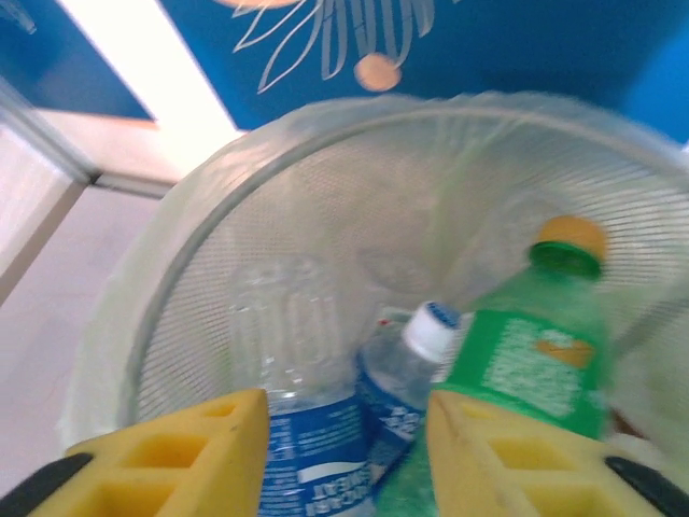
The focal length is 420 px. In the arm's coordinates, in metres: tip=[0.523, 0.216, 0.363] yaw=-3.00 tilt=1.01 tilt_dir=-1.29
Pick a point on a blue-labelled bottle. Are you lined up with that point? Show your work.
Blue-labelled bottle: at (324, 453)
Where the gripper would land if it went straight down: (406, 463)
Gap right in the image ≈ -0.033 m
Gap up in the image ≈ 0.002 m
Image right, in the arm's axes = (cos(yaw), sin(yaw)) = (cos(-3.00), sin(-3.00)) = (-0.990, -0.141)
Image up, in the arm's axes = (-sin(yaw), cos(yaw)) = (0.141, -0.990)
Move = gap right × image right + gap up × image up = -0.033 × (-0.990, -0.141) + 0.002 × (0.141, -0.990) = (0.033, 0.003) m
Goal = tip + move = (0.523, 0.216) + (0.033, 0.003) = (0.556, 0.219) m
Length of the move = √(0.033² + 0.003²) = 0.033 m
Lined up (within 0.02 m)? 0.033 ≥ 0.02, so no
